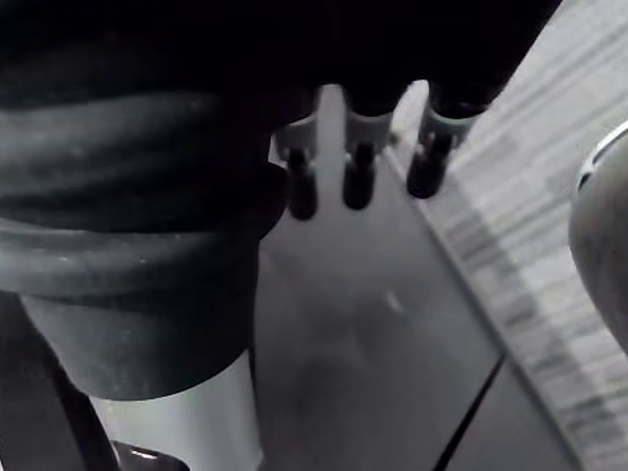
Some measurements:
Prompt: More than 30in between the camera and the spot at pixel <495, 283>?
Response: Nope.

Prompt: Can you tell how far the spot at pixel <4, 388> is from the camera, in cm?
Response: The spot at pixel <4, 388> sits about 9.5cm away.

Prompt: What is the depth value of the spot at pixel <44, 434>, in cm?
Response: Roughly 9.4cm from the viewpoint.

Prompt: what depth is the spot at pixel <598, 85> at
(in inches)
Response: The depth is 19.1in.

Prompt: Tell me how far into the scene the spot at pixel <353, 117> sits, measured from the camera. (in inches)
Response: 5.1in.

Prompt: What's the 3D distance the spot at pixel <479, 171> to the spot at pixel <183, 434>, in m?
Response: approx 0.595m

